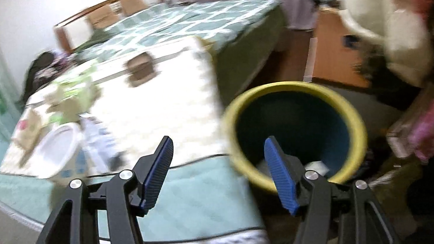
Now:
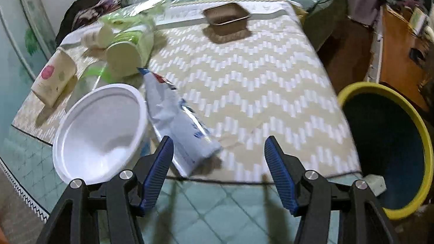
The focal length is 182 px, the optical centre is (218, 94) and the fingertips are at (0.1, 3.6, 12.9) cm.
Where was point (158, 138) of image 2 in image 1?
[89, 152]
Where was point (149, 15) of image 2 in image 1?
[87, 74]
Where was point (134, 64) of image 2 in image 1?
[78, 111]
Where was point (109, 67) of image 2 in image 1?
[62, 116]
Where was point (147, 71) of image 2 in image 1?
[83, 114]
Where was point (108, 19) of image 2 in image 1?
[58, 82]
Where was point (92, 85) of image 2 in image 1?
[52, 128]
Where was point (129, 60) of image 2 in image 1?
[74, 109]
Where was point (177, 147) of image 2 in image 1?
[100, 155]
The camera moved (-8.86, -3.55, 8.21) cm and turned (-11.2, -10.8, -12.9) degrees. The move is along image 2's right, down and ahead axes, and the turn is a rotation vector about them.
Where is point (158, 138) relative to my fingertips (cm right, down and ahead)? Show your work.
Same point in image 1: (89, 152)
Lens distortion: too large to triangulate
Depth: about 15.5 cm
Right of the camera: about -5.4 cm
Down from the camera: about 4.0 cm
Offset = (right, down, depth) - fingertips = (-5.4, 4.0, 15.5) - (0.1, 3.6, 12.9) = (-5.5, 0.4, 2.6) cm
Between the fingers? no
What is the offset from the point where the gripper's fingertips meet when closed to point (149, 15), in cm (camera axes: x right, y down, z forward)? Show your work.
Same point in image 1: (87, 74)
Lens distortion: too large to triangulate
Depth: about 24.8 cm
Right of the camera: about -10.7 cm
Down from the camera: about -12.3 cm
Offset = (right, down, depth) - fingertips = (-10.7, -12.3, 24.8) - (0.1, 3.6, 12.9) = (-10.8, -15.9, 11.9) cm
Between the fingers? no
